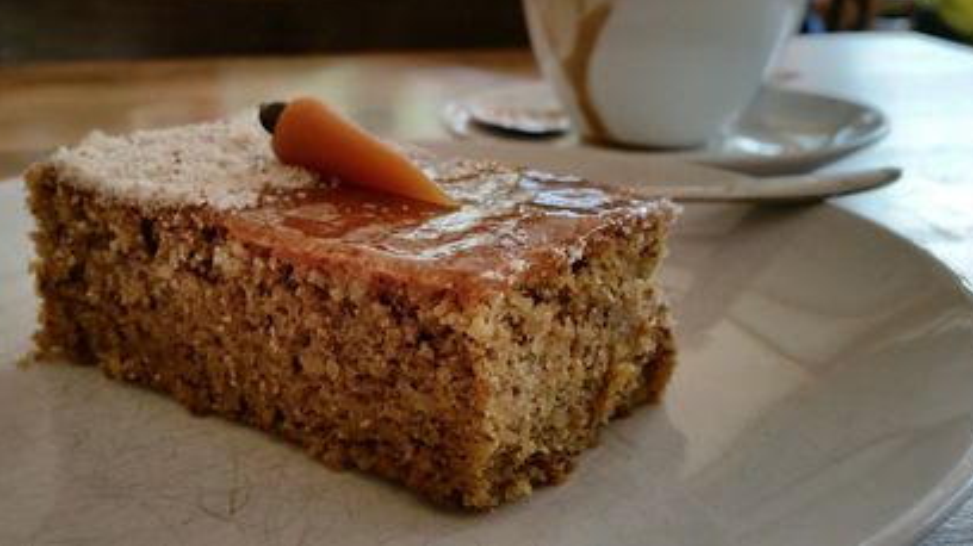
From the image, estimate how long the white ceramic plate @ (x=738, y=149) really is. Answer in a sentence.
The object referred to as the white ceramic plate @ (x=738, y=149) is roughly 0.169 meters long.

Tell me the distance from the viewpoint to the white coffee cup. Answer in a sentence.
The white coffee cup lies at roughly 0.493 meters from the camera.

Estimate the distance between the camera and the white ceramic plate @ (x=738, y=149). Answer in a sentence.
The white ceramic plate @ (x=738, y=149) appears at a camera distance of 0.511 meters.

